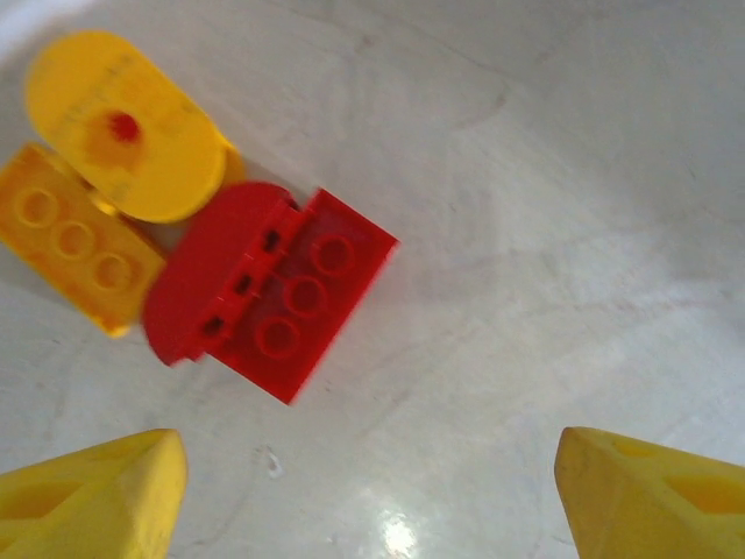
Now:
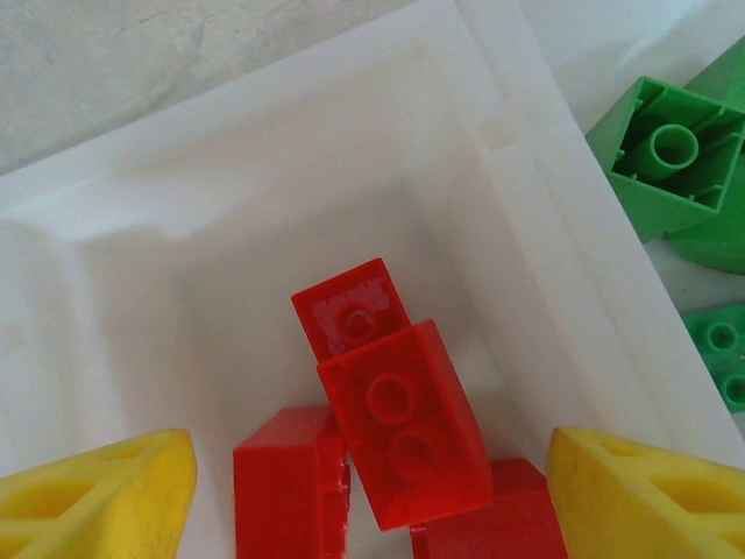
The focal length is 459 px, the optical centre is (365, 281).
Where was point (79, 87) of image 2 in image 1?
out of view
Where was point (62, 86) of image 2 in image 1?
out of view
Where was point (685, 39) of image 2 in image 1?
out of view
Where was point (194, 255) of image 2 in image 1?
out of view
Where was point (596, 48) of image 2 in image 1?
out of view
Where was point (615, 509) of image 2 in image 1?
on the gripper
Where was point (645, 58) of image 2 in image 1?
out of view
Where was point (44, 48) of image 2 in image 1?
out of view
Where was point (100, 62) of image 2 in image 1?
out of view
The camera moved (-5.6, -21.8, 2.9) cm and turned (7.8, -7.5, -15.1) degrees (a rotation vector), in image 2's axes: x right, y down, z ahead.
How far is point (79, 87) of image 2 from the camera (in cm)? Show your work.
Same point in image 1: out of view, so can't triangulate
Depth by eye ≈ 18.8 cm
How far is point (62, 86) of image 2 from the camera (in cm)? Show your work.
Same point in image 1: out of view, so can't triangulate
Depth by eye ≈ 18.8 cm
